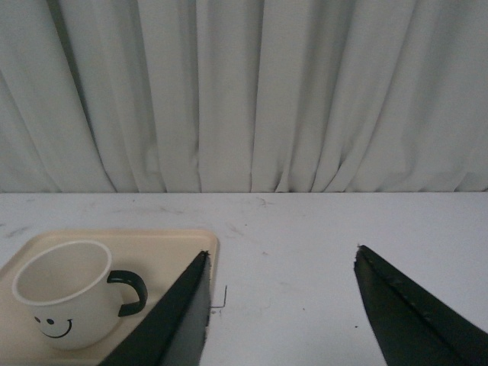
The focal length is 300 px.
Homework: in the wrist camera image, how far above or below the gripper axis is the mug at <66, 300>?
down 17.1 centimetres
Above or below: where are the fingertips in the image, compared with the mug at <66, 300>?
above
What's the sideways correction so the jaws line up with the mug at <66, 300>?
left 18.0 centimetres
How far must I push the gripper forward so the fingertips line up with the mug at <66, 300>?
approximately 12.0 centimetres
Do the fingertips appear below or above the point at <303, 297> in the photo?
above
